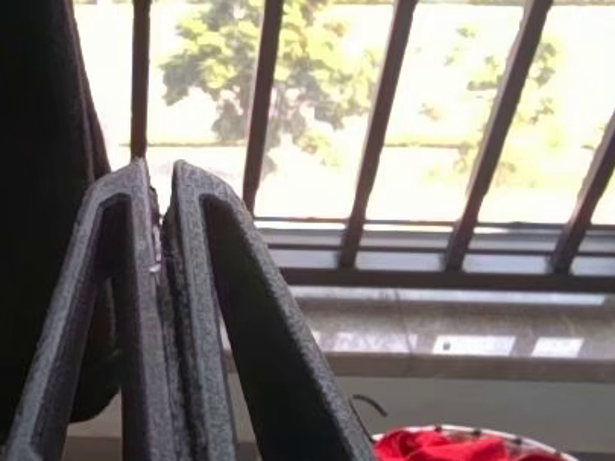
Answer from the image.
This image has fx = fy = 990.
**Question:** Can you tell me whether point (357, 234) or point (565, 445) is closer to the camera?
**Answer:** Point (357, 234).

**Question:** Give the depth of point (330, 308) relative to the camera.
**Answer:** 123.9 centimeters.

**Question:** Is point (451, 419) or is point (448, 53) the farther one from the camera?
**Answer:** Point (451, 419).

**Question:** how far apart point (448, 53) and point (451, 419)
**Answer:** 48.2 centimeters.

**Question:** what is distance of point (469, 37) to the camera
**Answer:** 106.0 centimeters.

